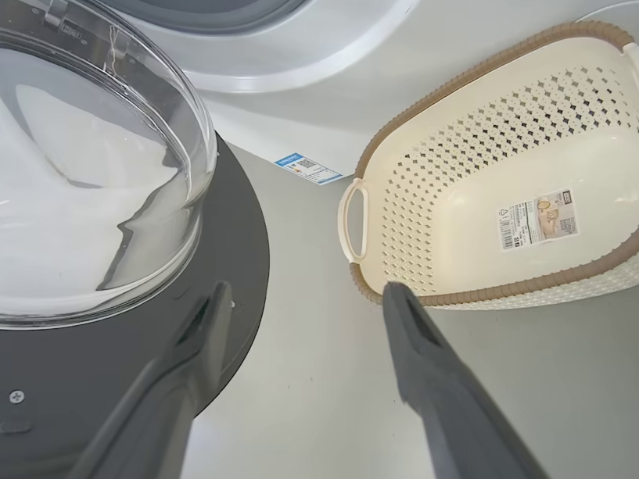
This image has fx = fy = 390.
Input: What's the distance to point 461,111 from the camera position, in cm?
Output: 45.3 cm
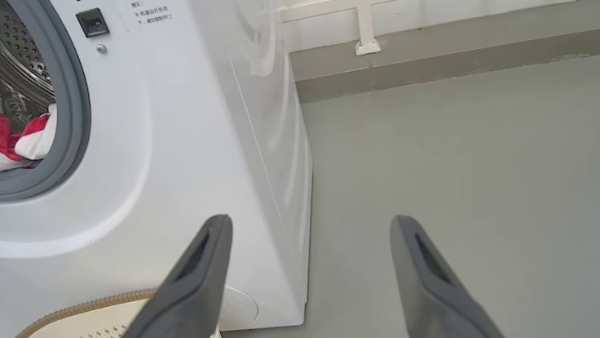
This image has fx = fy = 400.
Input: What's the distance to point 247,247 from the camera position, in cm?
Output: 47.8 cm
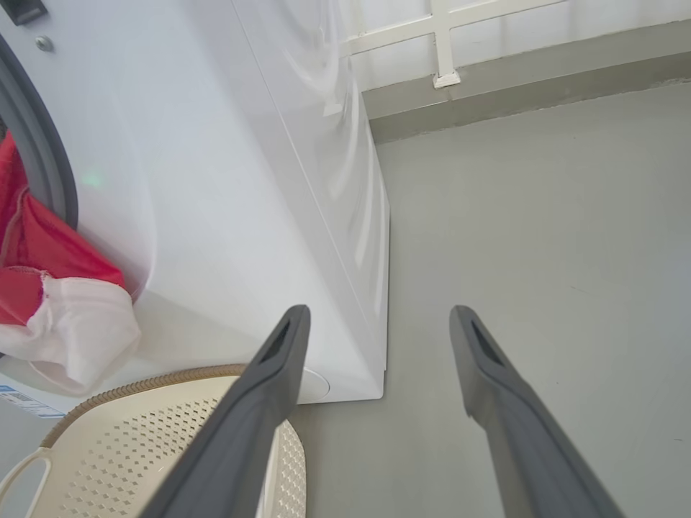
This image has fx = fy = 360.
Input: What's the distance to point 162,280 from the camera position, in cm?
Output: 30.9 cm
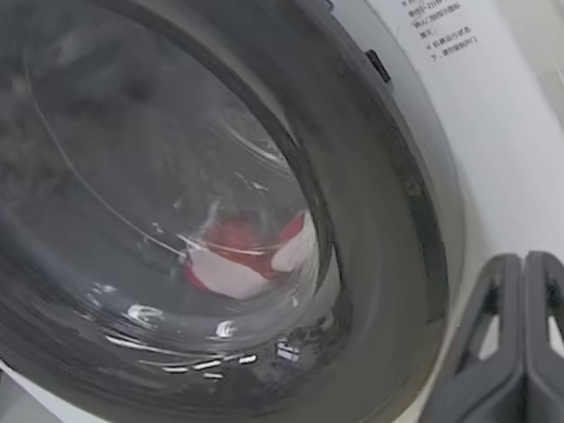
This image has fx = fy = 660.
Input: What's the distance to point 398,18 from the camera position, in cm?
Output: 36.0 cm
